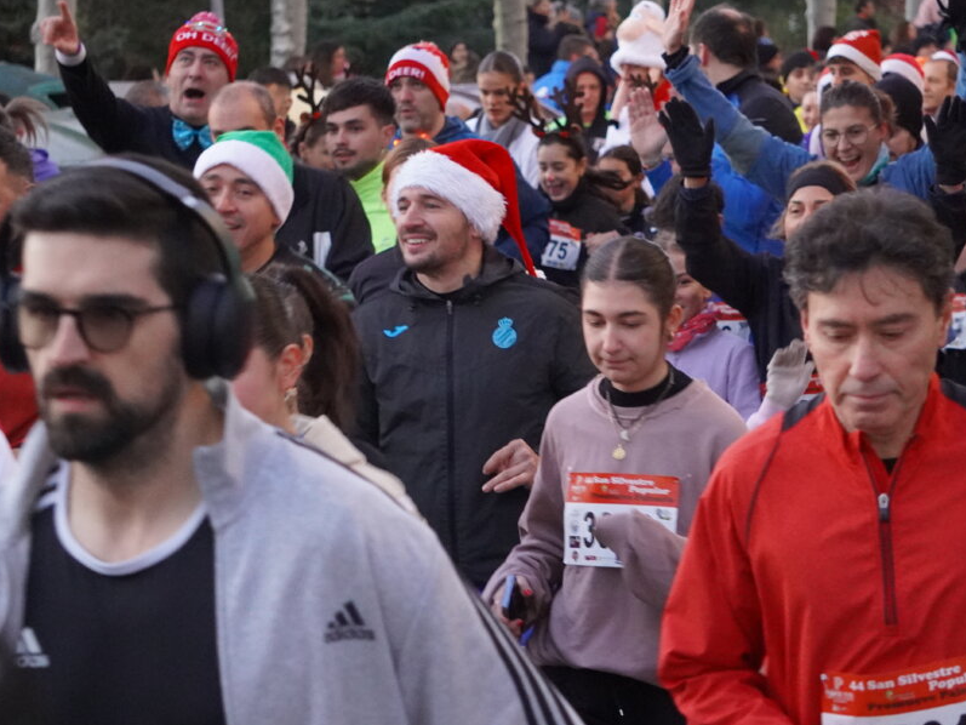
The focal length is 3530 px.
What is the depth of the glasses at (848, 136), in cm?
905.0
